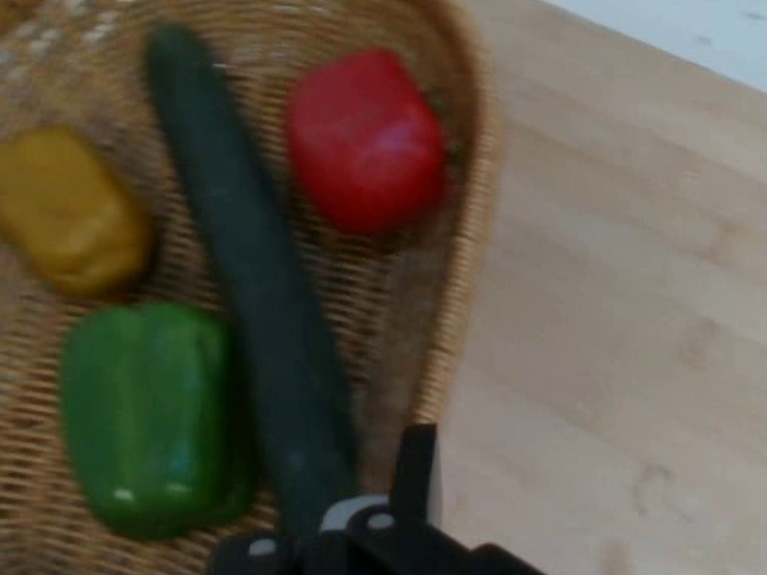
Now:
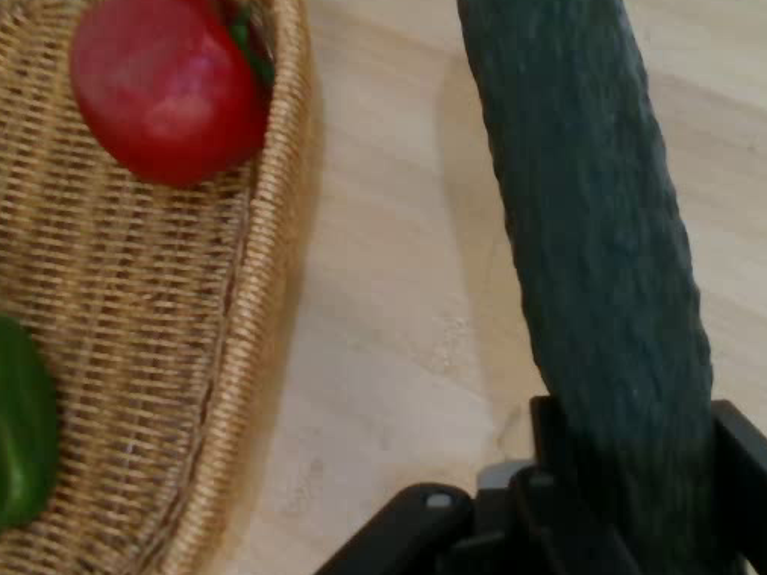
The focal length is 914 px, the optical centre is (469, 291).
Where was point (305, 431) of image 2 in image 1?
[447, 466]
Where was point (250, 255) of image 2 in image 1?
[452, 282]
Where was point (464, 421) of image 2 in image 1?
[598, 469]
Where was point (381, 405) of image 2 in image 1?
[520, 449]
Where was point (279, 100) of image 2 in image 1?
[482, 159]
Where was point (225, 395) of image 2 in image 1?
[426, 397]
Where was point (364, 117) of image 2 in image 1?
[515, 200]
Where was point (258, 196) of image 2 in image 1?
[460, 233]
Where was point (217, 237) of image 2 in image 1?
[378, 286]
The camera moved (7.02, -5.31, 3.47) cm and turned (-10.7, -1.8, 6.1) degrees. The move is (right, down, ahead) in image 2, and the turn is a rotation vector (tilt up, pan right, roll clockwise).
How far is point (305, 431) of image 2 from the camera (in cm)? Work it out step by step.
Match in image 1: (447, 466)
Lens distortion: small
Without the rotation = (447, 466) rotated by (10.7, 1.8, -6.1) degrees = (485, 293)
Disparity in x = 485 − 305 = 180 px
Pixels from centre = 485 − 469 = 16 px
Depth = (focal length × move right − pixels from centre × move ahead) / disparity = (914 × 7.02 − 16 × 3.47) / 180 = (6416.28 − 55.52) / 180 = 6360.76 / 180 = 35.3 cm
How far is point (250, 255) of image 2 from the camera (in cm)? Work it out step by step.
Match in image 1: (452, 282)
Lens distortion: small
Without the rotation = (452, 282) rotated by (10.7, 1.8, -6.1) degrees = (471, 110)
Disparity in x = 471 − 250 = 221 px
Pixels from centre = 471 − 469 = 2 px
Depth = (focal length × move right − pixels from centre × move ahead) / disparity = (914 × 7.02 − 2 × 3.47) / 221 = (6416.28 − 6.94) / 221 = 6409.34 / 221 = 29.0 cm
